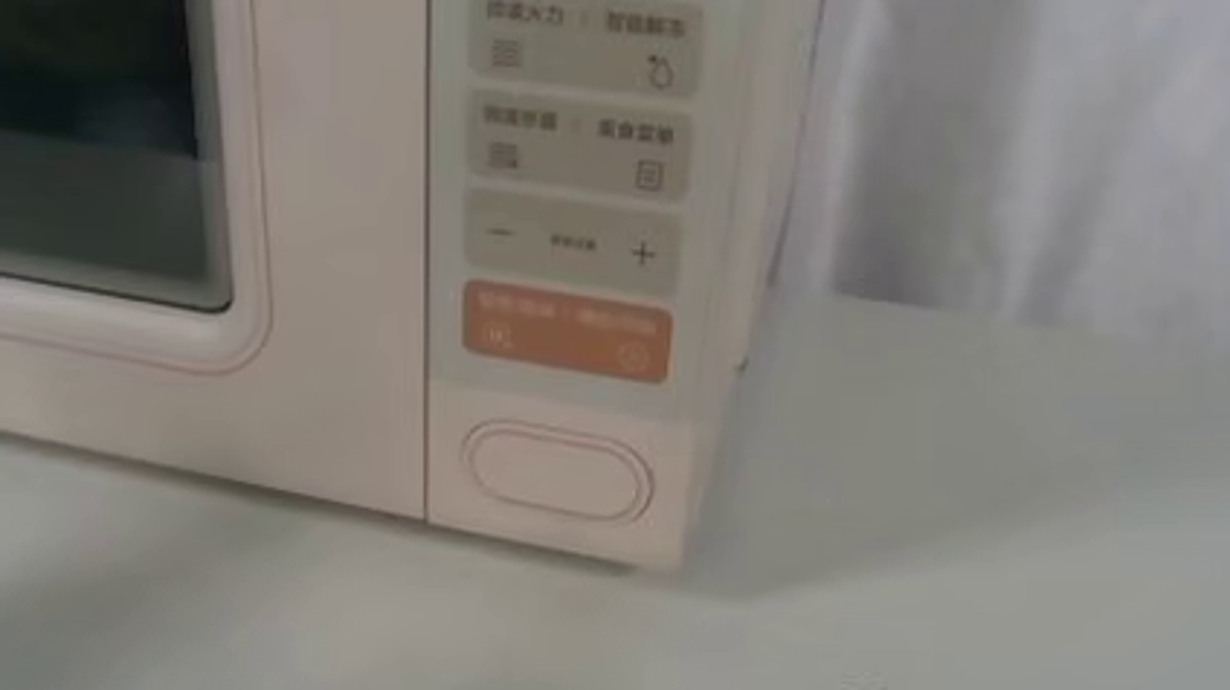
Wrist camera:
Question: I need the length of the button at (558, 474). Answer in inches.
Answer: approx. 2.2 inches

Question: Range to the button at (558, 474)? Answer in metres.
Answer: approx. 0.337 metres

